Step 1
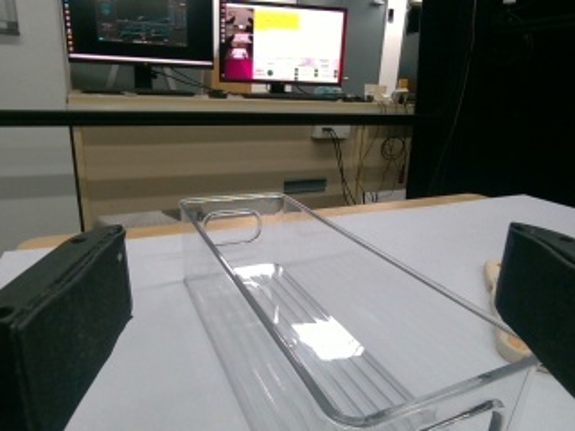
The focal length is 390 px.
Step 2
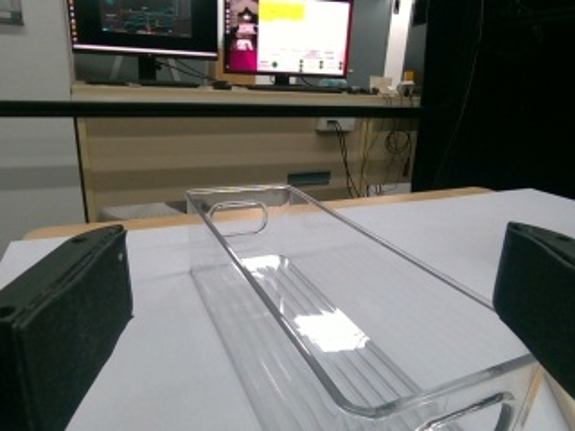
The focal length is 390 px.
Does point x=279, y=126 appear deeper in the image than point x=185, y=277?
Yes

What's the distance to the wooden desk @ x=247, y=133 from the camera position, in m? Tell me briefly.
About 1.559 m from the camera.

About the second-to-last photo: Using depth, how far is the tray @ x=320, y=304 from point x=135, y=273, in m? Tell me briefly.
0.178 m

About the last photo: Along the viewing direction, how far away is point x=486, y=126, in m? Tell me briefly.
About 1.549 m from the camera.

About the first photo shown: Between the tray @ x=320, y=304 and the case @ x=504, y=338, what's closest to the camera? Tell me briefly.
Looks like the case.

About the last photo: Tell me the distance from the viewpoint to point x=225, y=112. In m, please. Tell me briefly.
Looks like 1.171 m.

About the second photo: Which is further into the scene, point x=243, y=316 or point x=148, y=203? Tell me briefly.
Point x=148, y=203 is farther.

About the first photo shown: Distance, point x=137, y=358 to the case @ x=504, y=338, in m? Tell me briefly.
Estimated: 0.215 m.

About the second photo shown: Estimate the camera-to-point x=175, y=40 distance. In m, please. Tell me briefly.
That's 1.690 m.

